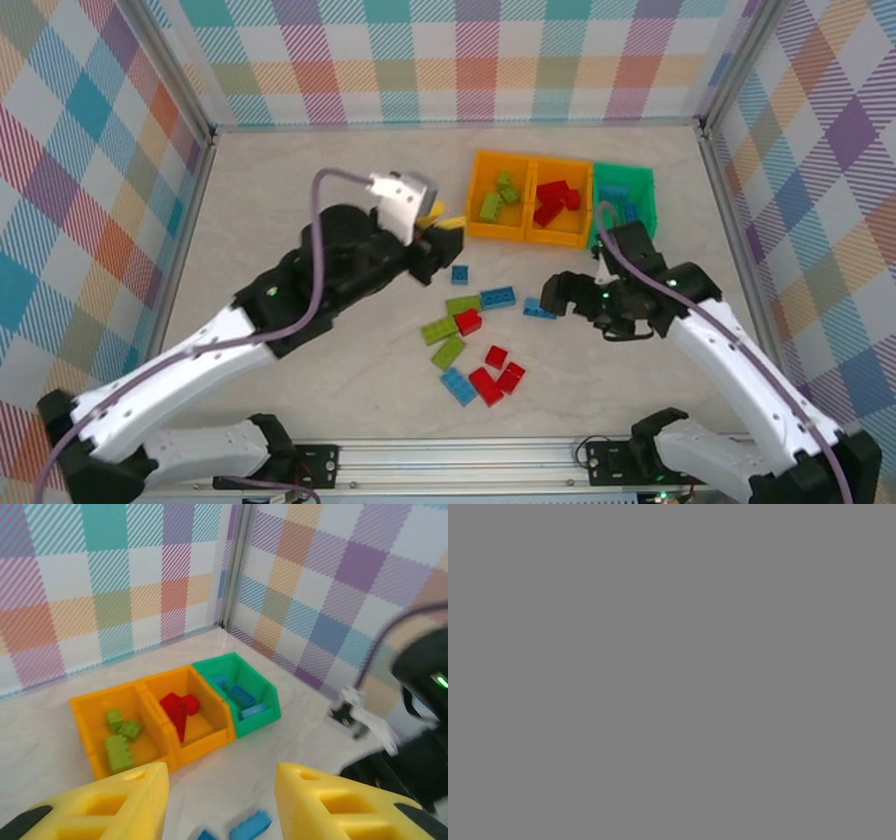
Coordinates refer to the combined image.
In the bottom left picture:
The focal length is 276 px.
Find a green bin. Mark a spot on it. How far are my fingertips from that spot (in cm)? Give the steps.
Where the fingertips would meet: pixel (222, 776), depth ~ 9.3 cm
Green bin: pixel (263, 715), depth ~ 55.1 cm
Forward = object depth - fingertip depth = 55.1 - 9.3 = 45.8 cm
Right of the fingertips ~ 8.5 cm
Down from the fingertips ~ 4.9 cm
Straight-line distance = sqrt(forward**2 + right**2 + down**2) = sqrt(45.8**2 + 8.5**2 + 4.9**2) = 46.8 cm
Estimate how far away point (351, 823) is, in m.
0.06
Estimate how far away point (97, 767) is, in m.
0.39
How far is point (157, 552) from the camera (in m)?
0.64
